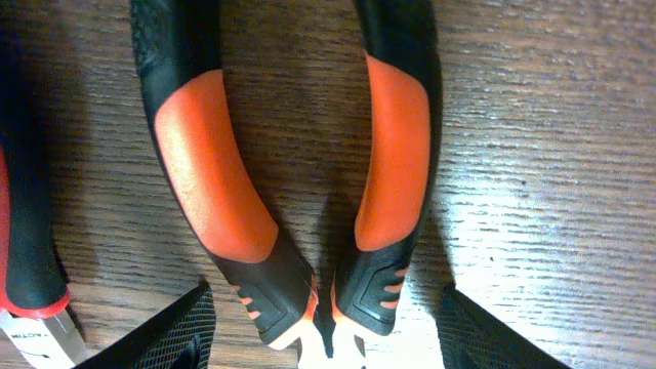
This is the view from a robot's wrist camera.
What left/right and up/down correction puts the pliers at pixel (395, 154) dead ahead of the jaws?
=> right by 14 mm, up by 50 mm
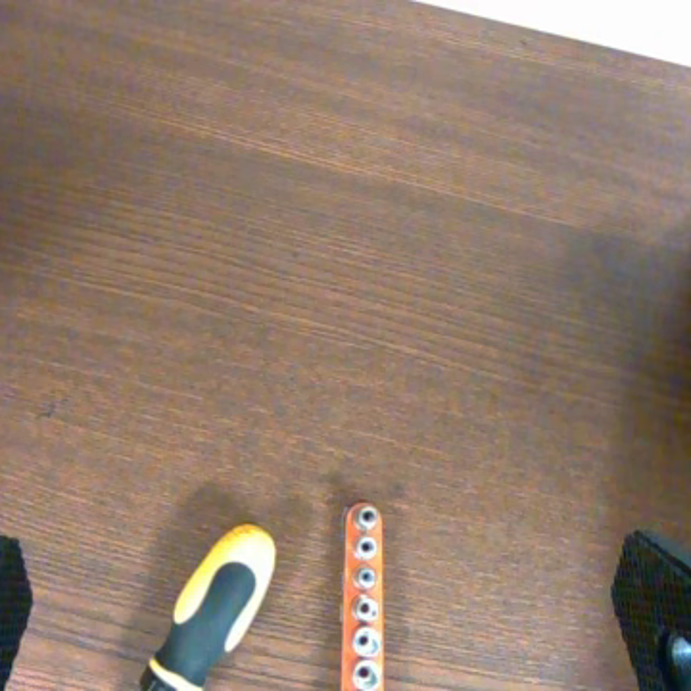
What left/right and up/down correction puts the screwdriver dead ahead of the jaws?
=> left by 44 mm, down by 128 mm
